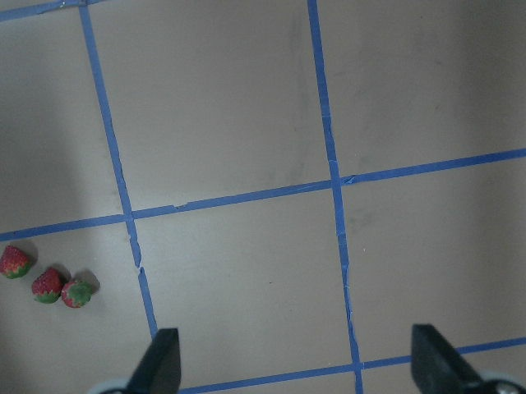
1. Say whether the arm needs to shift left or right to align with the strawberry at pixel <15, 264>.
Left.
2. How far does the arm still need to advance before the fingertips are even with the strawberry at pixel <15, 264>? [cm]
26.2 cm.
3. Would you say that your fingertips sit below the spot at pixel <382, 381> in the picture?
No.
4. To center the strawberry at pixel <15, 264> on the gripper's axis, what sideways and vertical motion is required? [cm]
29.6 cm left, 4.5 cm down.
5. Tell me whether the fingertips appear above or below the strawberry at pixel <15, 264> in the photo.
Below.
